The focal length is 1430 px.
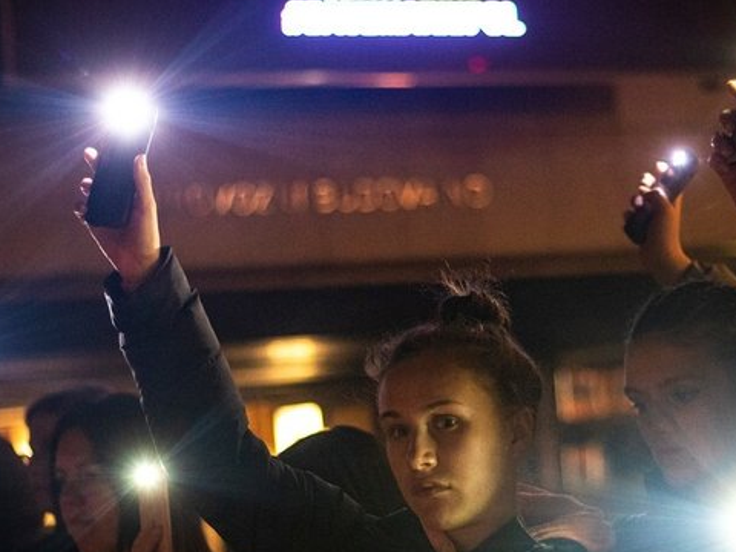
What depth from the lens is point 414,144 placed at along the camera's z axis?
696cm

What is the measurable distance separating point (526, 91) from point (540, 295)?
101 centimetres

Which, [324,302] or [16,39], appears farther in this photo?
[324,302]

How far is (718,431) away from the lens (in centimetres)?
227

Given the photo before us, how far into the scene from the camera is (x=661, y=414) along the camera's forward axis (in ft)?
7.61

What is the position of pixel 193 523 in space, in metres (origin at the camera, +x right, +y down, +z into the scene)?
(-0.35, 0.50, 2.90)

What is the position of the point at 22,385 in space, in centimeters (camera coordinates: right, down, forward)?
(-156, 50, 650)

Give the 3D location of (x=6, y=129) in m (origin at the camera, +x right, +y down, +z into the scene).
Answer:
(-1.66, -0.67, 6.67)

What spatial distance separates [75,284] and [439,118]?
1912mm

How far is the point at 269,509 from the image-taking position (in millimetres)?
2367

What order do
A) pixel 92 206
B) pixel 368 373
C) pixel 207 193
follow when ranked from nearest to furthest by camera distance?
pixel 92 206 < pixel 368 373 < pixel 207 193

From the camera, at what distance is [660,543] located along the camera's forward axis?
2.28m

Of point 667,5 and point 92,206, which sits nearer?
point 92,206

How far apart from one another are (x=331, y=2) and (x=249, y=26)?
31 centimetres

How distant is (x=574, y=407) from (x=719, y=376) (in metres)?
4.67

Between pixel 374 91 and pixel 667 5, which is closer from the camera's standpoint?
pixel 667 5

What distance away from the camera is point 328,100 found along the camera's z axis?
679cm

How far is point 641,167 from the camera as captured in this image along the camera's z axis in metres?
7.18

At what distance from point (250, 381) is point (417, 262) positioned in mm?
989

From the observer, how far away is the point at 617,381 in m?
6.97

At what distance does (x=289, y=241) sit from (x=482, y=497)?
4661 mm

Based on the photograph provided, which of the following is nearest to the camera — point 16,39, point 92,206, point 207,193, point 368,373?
point 92,206

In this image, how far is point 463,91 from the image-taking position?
277 inches
